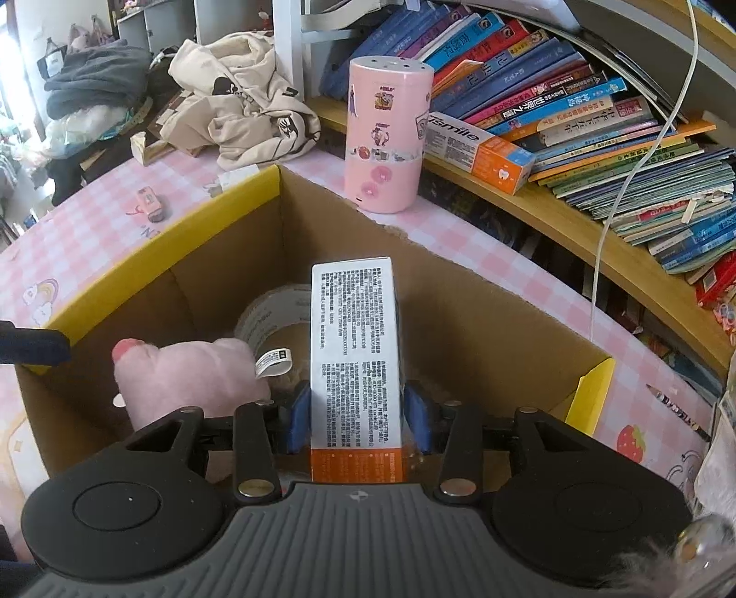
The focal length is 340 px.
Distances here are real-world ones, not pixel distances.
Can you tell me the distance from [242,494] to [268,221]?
208 millimetres

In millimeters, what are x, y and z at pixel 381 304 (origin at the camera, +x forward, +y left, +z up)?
(138, -10, 1)

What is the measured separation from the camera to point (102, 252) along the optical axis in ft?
1.082

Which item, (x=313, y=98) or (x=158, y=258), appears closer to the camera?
(x=158, y=258)

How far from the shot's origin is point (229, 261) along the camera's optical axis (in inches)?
8.86

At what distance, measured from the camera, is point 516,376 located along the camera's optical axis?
0.180m

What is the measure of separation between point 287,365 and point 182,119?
1.374 ft

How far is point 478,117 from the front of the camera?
1.175 feet

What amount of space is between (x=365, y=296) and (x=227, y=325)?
163mm

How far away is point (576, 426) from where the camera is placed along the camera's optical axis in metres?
0.121

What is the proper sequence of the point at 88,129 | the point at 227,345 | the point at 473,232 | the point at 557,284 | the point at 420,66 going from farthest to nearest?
the point at 88,129 → the point at 473,232 → the point at 557,284 → the point at 420,66 → the point at 227,345

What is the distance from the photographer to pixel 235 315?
264 mm

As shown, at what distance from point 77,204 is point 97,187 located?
44 mm

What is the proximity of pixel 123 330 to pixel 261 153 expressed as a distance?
1.069ft

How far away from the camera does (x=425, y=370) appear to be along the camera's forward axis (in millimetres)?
239

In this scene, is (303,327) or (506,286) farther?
(506,286)

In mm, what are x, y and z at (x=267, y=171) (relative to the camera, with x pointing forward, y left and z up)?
(211, 59, 90)

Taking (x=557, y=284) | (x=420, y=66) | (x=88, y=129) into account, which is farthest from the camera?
(x=88, y=129)

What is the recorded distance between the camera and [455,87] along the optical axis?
35.1 centimetres

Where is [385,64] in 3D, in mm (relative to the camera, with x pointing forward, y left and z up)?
(259, -27, 223)

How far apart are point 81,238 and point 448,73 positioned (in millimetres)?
523

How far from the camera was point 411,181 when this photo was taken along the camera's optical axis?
345 mm

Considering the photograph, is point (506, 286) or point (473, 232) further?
point (473, 232)
